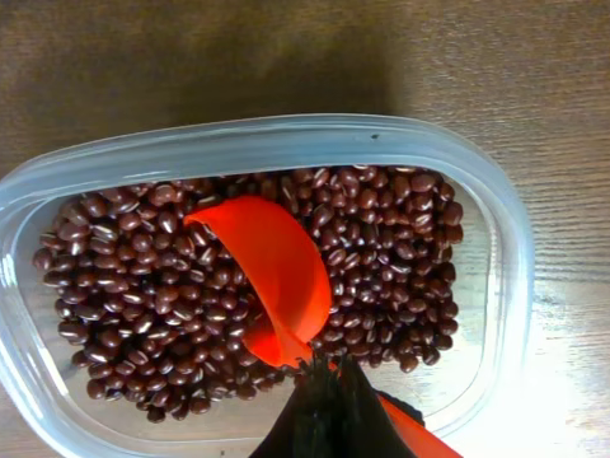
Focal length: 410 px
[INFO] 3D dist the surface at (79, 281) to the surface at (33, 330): 1.9 cm
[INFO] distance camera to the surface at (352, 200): 14.1 cm
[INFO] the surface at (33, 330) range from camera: 13.5 cm
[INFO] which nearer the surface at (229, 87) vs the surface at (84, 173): the surface at (84, 173)
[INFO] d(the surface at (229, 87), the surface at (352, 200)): 7.0 cm
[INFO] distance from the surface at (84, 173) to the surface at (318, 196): 6.7 cm
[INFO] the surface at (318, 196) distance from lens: 13.8 cm
